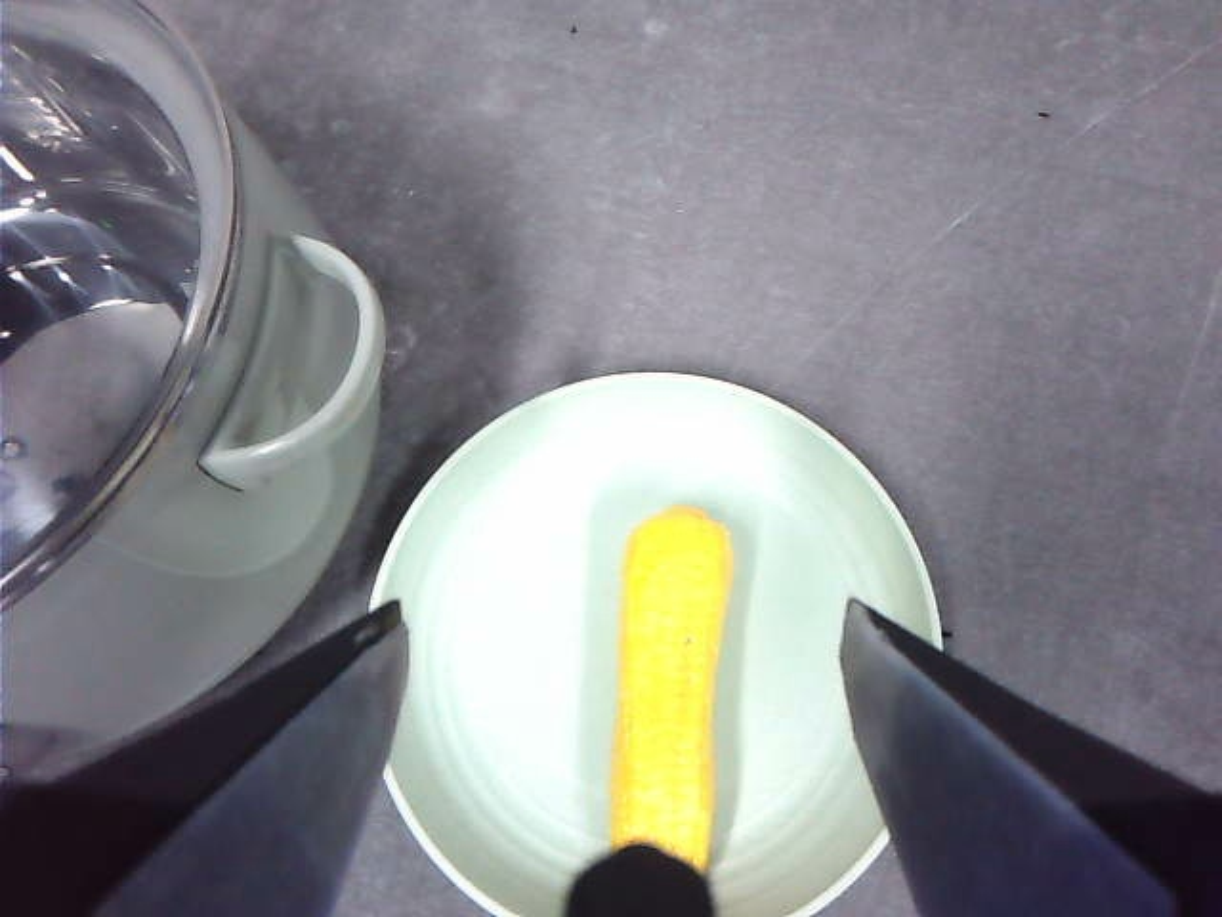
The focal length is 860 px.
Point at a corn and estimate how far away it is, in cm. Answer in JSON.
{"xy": [669, 669], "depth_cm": 28.2}
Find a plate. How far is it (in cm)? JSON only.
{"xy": [499, 614], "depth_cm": 32.6}
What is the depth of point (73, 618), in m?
0.220
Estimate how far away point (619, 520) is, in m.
0.336
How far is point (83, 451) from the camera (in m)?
0.344
